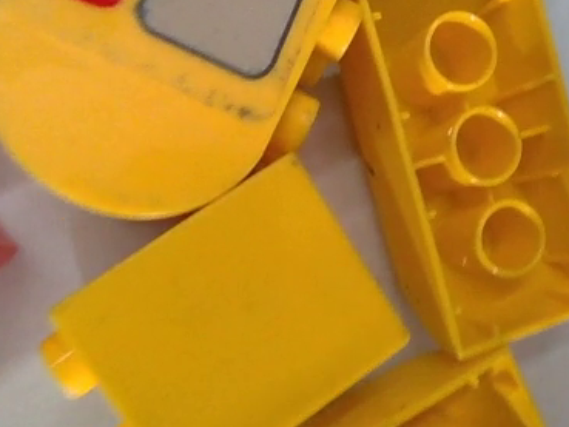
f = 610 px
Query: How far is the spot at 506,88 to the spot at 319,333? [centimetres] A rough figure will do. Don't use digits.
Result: six centimetres
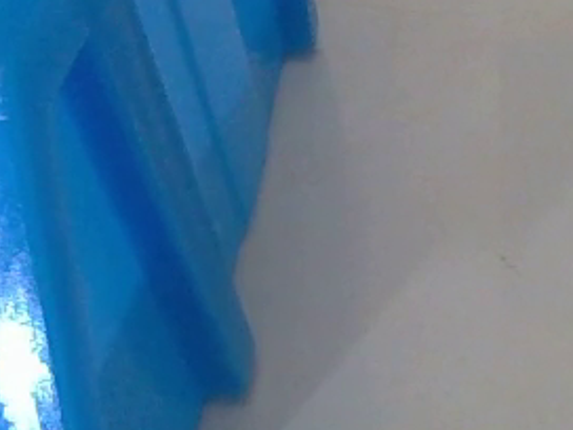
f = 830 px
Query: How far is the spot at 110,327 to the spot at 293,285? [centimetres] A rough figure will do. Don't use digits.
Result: eight centimetres
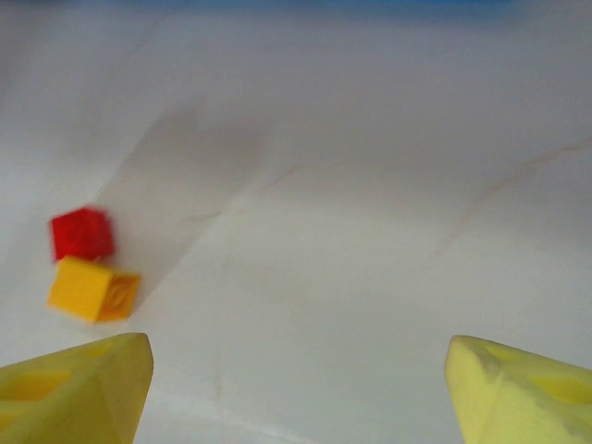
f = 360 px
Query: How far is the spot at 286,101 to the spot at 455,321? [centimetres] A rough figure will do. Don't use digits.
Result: seventeen centimetres
